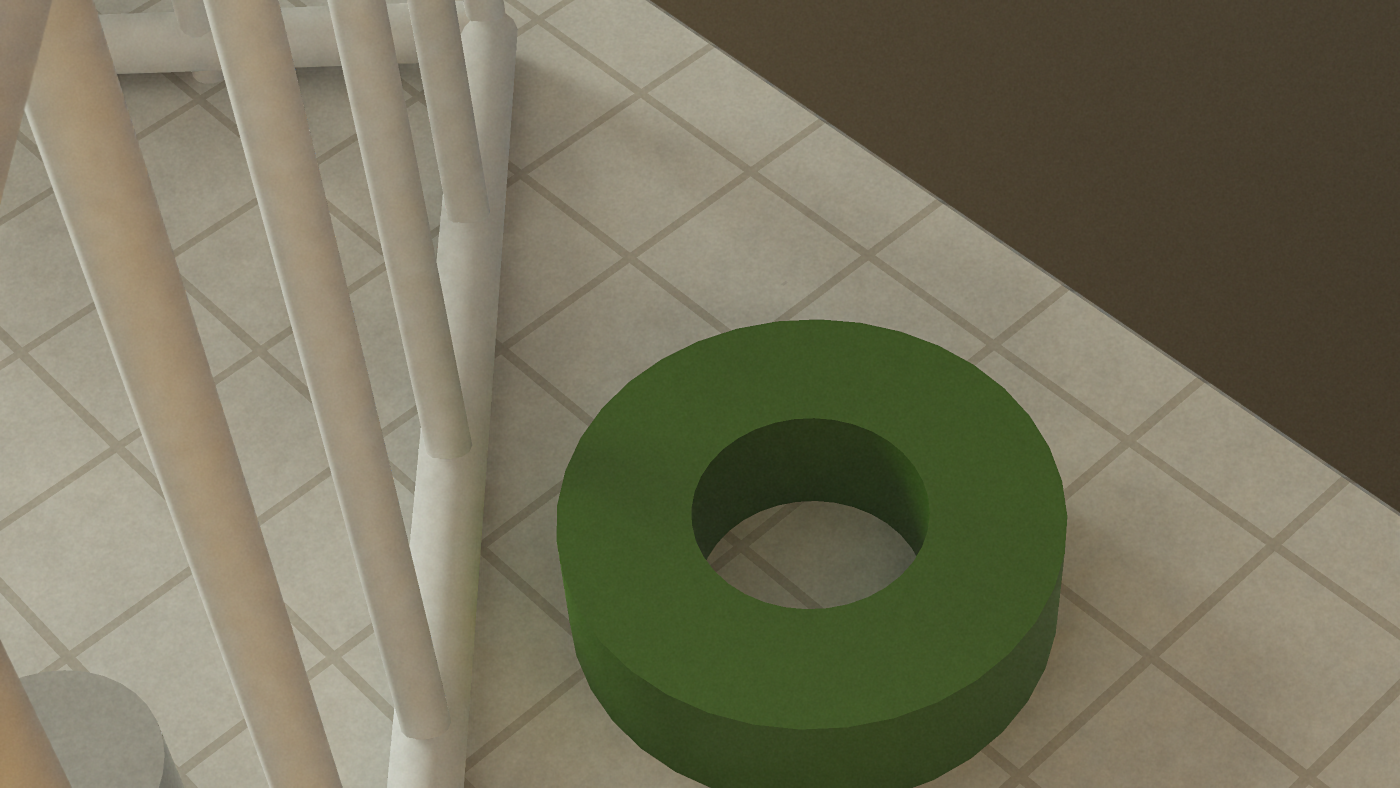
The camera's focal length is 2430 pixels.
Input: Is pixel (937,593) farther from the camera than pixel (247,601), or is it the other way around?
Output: pixel (937,593)
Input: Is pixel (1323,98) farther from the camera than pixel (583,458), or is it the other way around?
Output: pixel (1323,98)
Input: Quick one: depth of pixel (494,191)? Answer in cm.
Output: 38.0
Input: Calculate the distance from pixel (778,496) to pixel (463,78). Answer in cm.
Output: 7.6
